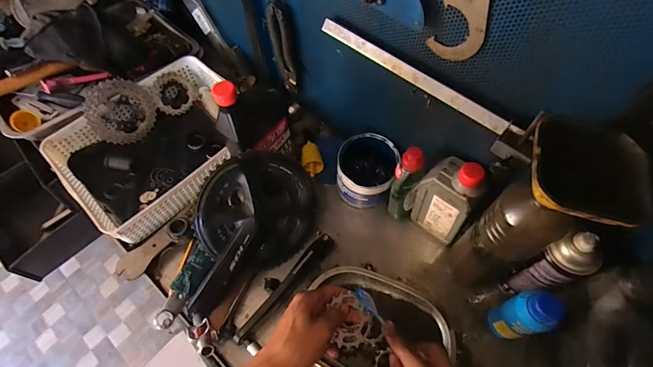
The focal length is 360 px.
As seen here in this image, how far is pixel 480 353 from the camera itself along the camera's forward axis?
0.519m

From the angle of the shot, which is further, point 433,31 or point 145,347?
point 145,347

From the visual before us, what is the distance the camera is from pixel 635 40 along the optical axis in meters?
0.280

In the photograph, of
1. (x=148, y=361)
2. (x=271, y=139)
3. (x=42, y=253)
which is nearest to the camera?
(x=271, y=139)

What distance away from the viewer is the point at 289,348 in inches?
15.43

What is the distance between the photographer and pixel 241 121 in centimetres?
50.3

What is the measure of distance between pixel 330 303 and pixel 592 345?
0.978 ft

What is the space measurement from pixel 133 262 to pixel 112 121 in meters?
0.282

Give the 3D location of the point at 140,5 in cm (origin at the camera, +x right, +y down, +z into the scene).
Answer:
(-43.3, -41.6, 82.8)

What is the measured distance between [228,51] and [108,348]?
1231 mm

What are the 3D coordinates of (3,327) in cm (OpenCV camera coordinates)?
(-123.2, 55.0, 135.5)

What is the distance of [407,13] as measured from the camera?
393mm

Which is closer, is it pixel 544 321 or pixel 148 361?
pixel 544 321

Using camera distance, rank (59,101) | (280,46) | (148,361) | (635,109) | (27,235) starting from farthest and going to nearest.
1. (148,361)
2. (27,235)
3. (59,101)
4. (280,46)
5. (635,109)

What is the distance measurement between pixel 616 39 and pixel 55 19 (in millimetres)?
860

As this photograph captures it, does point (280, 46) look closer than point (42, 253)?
Yes

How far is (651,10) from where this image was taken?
26.3 cm

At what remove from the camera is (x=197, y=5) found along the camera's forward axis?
0.727 m

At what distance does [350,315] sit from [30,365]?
4.871 feet

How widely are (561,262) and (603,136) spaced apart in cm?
17.5

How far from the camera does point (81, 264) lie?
1.475m

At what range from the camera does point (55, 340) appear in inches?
53.92

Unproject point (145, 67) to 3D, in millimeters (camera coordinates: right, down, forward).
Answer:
(-391, -252, 767)
